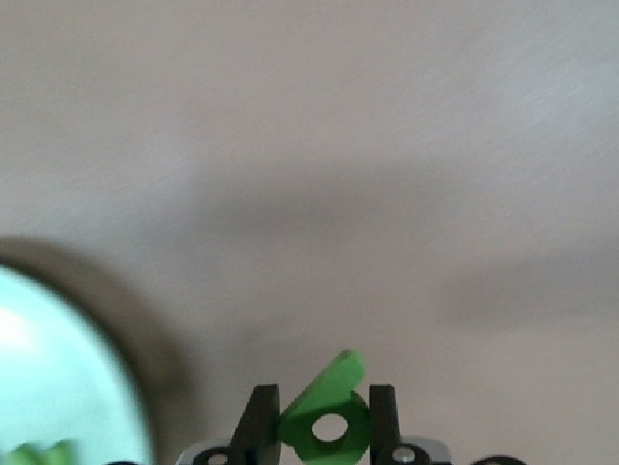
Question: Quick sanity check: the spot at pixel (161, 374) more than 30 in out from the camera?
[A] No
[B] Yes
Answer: [A] No

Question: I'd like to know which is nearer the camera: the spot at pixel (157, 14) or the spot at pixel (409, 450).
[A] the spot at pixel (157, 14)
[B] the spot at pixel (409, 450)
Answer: [B] the spot at pixel (409, 450)

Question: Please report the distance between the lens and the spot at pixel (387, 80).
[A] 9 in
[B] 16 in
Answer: [A] 9 in

